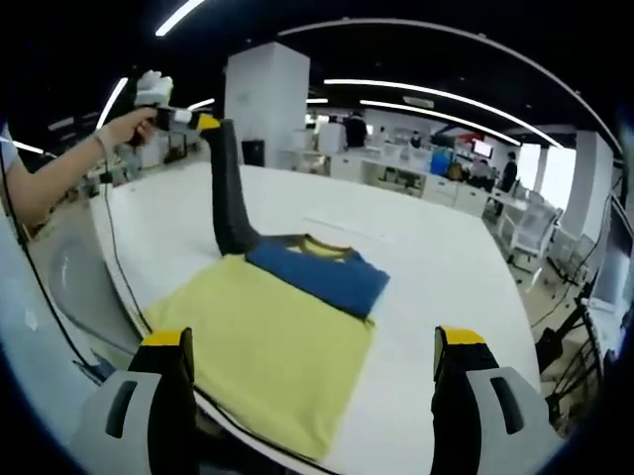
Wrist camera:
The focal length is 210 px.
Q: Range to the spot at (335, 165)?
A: Approximately 250.0 cm
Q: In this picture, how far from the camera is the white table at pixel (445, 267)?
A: Approximately 48.1 cm
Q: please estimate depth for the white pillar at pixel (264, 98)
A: Approximately 250.8 cm
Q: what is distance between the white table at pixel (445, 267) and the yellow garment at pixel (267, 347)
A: Approximately 47.6 cm
